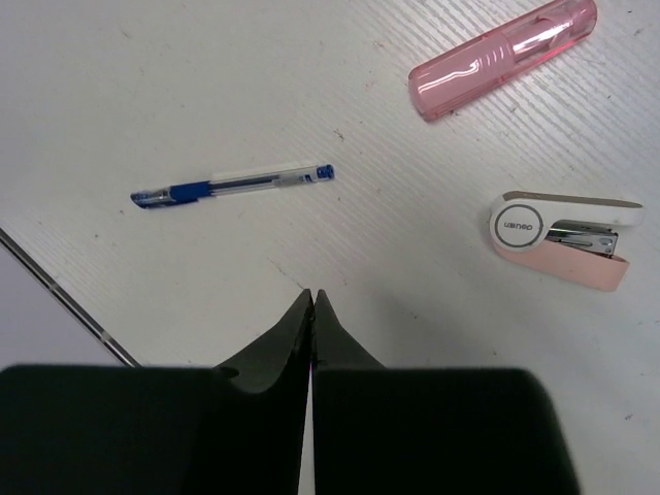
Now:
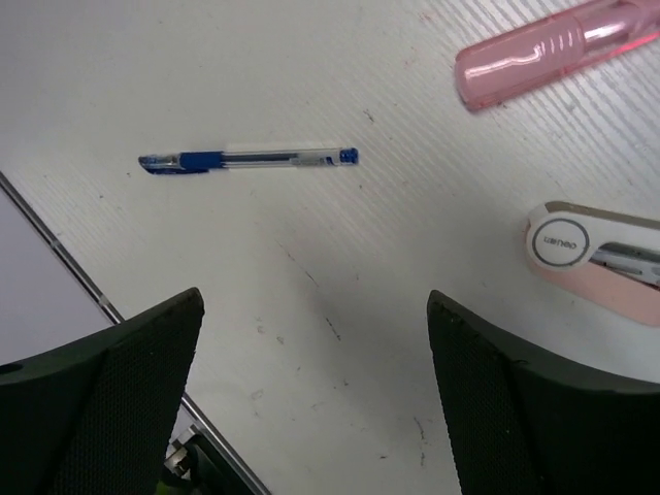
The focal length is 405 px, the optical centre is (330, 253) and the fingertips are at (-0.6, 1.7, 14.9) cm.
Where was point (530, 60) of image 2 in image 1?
[471, 72]
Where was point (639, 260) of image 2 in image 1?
[588, 233]
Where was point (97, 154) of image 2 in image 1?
[90, 196]
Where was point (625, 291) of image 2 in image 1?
[580, 262]
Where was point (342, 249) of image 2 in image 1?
[328, 257]
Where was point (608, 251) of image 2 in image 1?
[561, 228]
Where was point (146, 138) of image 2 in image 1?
[136, 176]
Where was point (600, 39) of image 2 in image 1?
[527, 50]
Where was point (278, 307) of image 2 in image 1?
[275, 319]
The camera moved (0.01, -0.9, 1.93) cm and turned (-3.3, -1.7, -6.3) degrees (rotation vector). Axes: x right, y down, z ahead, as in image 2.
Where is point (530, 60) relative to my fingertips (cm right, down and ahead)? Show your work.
Match in image 1: (471, 72)
Lens distortion: small
Corrected for the turn = (471, 72) rotated by (3.3, 1.7, 6.3) degrees = (510, 59)
Shift in x = 510 - 530 = -20 px
Pixels from centre = 510 - 330 = 180 px
Depth = (focal length · move right - pixels from centre · move ahead) / shift = (405 · 0.01 - 180 · 1.93) / (-20) = (4.05 - 347.4) / (-20) = -343.35 / (-20) = 17.2 cm
Right of the camera ≈ 8.7 cm
Down from the camera ≈ -8.3 cm
From the fingertips = (right, down, depth) - fingertips = (8.7, -8.3, 17.2) - (-0.6, 1.7, 14.9) = (9.3, -10.0, 2.3) cm
Between the fingers? no
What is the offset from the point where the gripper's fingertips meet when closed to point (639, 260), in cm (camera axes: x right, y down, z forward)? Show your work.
Match in image 1: (588, 233)
Lens distortion: small
Corrected for the turn = (588, 233) rotated by (3.3, 1.7, 6.3) degrees = (608, 239)
Shift in x = 608 - 639 = -31 px
Pixels from centre = 608 - 330 = 278 px
Depth = (focal length · move right - pixels from centre · move ahead) / shift = (405 · 0.01 - 278 · 1.93) / (-31) = (4.05 - 536.54) / (-31) = -532.49 / (-31) = 17.2 cm
Right of the camera ≈ 13.3 cm
Down from the camera ≈ 0.3 cm
From the fingertips = (right, down, depth) - fingertips = (13.3, 0.3, 17.2) - (-0.6, 1.7, 14.9) = (13.9, -1.4, 2.3) cm
Between the fingers? no
